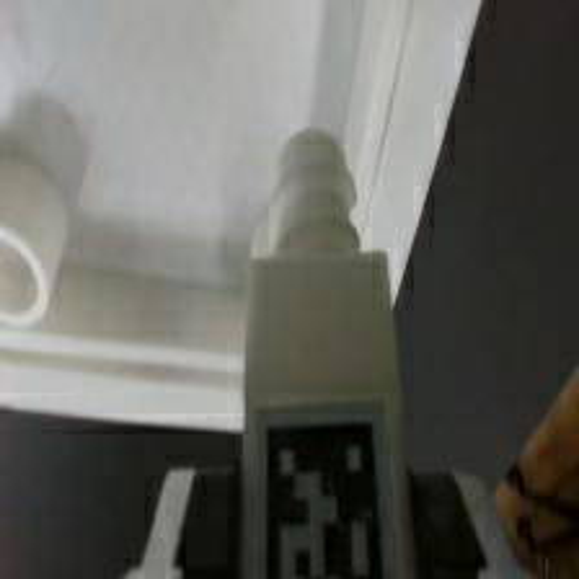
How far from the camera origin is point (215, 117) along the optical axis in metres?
0.164

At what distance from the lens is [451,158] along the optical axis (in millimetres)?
183

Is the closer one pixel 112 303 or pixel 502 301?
pixel 112 303

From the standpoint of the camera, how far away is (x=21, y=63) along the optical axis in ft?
0.495

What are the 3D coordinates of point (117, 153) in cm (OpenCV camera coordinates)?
(-7.2, -3.0, 16.8)

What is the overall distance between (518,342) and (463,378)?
0.031m

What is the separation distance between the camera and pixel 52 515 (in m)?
0.278

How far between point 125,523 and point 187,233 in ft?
0.534

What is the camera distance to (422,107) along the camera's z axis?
14.1 centimetres

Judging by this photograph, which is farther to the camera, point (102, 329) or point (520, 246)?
point (520, 246)

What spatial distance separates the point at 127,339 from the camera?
17.6cm

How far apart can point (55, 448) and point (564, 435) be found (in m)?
1.482

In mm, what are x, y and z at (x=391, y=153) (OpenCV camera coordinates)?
(35, -27, 148)

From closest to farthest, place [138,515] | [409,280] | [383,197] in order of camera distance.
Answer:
[383,197] → [409,280] → [138,515]

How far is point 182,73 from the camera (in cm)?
15.6

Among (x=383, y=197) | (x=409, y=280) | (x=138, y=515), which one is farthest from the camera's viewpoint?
(x=138, y=515)

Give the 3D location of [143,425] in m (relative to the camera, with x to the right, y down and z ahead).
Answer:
(-0.090, 0.047, 0.244)

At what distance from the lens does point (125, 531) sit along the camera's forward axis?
0.955 feet

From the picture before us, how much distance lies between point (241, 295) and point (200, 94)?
2.37 inches

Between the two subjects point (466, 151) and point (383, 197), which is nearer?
point (383, 197)

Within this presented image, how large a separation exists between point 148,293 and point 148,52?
0.207 feet

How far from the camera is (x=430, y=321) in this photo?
0.223 metres

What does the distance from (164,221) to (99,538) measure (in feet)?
0.596
